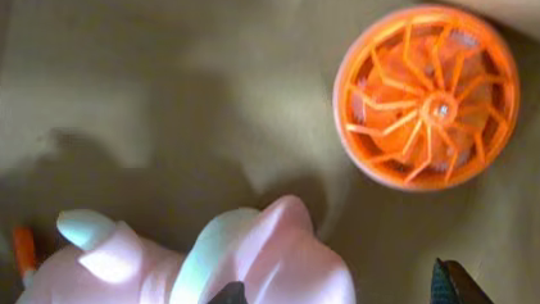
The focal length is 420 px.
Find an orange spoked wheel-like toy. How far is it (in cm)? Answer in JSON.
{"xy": [427, 86], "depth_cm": 10.9}
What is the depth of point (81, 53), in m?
0.138
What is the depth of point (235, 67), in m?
0.138
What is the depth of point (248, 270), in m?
0.112
